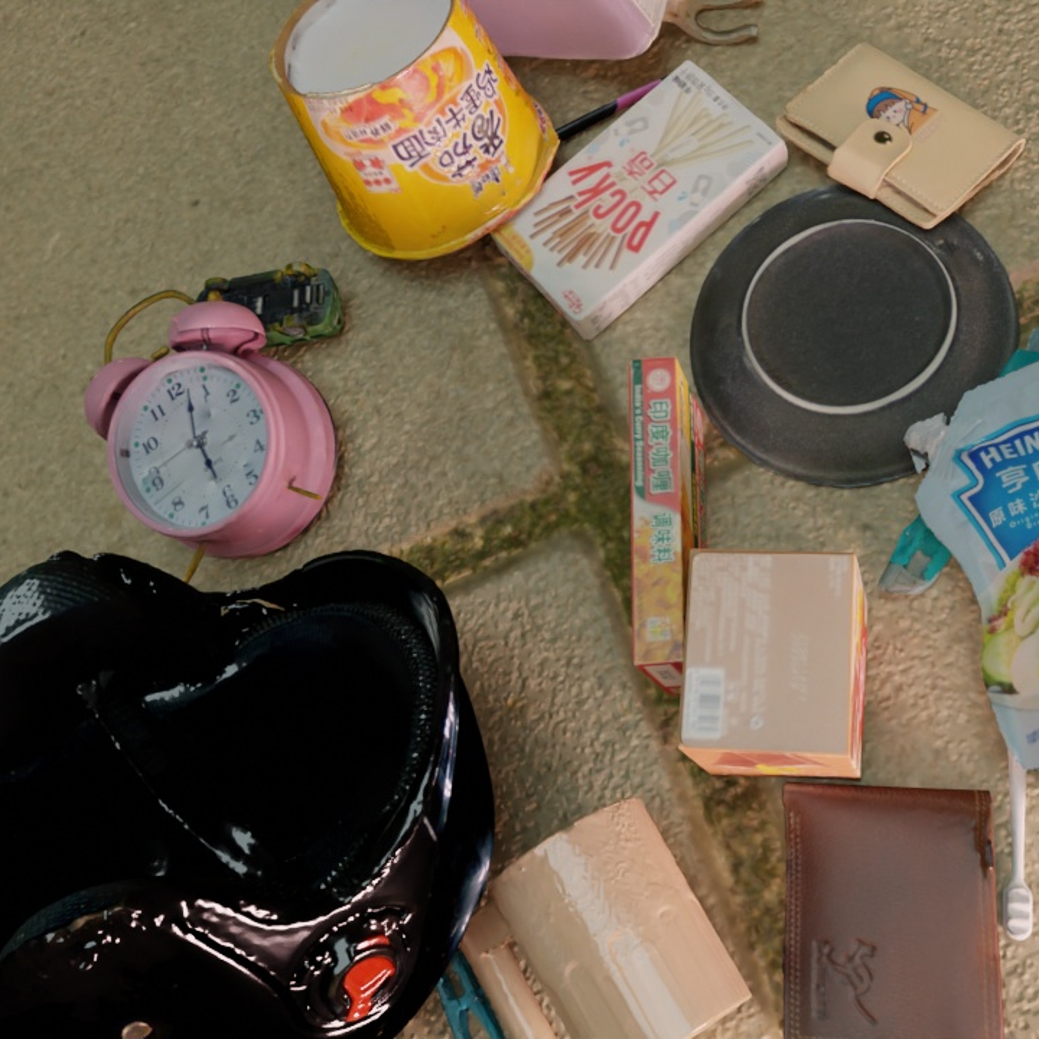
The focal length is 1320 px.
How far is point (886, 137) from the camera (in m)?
0.719
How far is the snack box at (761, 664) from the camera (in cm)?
62.5
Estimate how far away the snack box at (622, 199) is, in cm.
75.7
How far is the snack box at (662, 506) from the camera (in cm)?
66.6
